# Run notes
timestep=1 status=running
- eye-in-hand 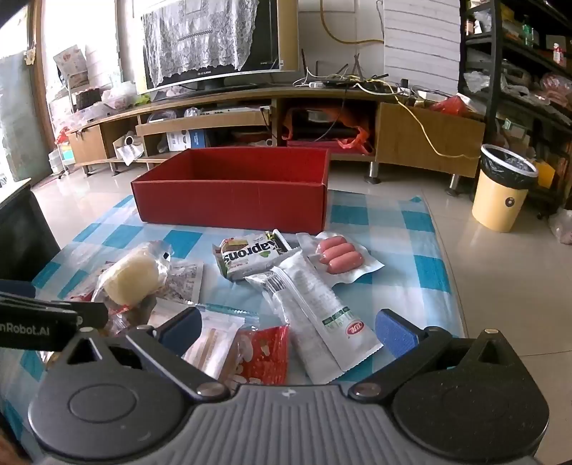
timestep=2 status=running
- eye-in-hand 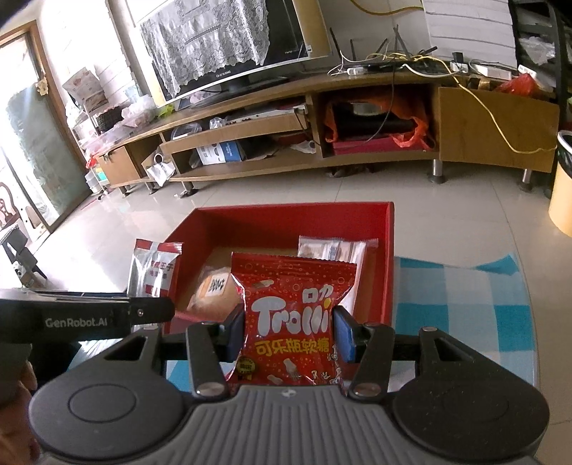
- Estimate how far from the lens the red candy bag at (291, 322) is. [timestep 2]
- 12.8 cm
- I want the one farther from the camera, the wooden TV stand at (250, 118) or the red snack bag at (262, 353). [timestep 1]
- the wooden TV stand
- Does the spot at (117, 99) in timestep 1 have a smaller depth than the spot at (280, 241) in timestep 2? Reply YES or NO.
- NO
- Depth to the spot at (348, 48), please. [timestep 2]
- 85.6 cm
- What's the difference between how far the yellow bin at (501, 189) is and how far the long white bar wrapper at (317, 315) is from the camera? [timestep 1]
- 46.4 cm
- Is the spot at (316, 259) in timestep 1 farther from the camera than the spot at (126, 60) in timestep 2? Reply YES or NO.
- NO
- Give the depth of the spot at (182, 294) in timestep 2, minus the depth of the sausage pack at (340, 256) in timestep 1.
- 4.7 cm
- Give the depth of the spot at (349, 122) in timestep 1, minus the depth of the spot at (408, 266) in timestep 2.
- 65.1 cm
